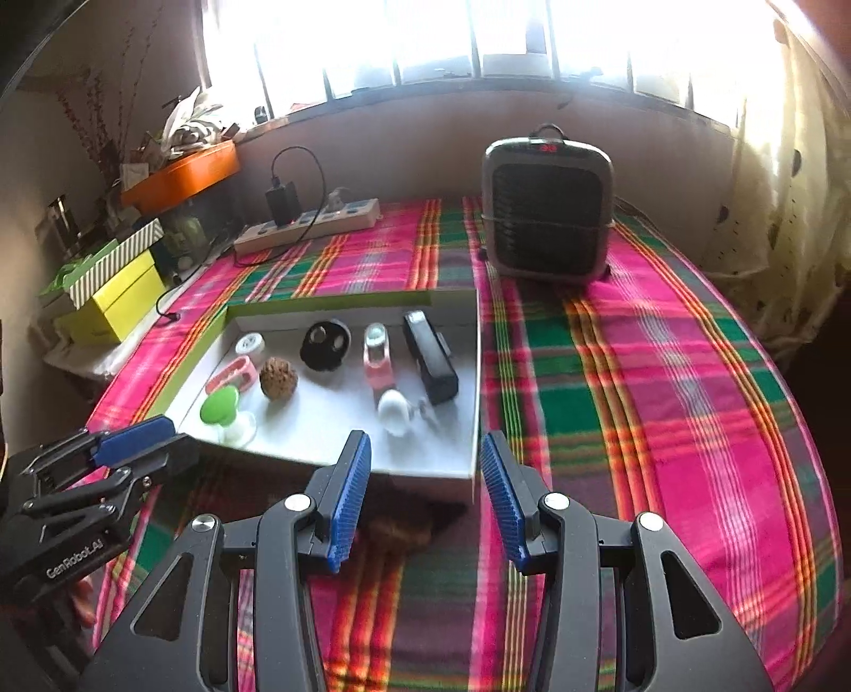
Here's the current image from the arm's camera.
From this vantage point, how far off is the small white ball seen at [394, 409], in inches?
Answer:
7.2 inches
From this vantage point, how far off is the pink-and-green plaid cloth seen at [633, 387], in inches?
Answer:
7.6 inches
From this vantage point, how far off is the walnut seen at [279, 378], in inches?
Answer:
8.5 inches
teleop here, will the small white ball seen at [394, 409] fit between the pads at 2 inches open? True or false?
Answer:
True
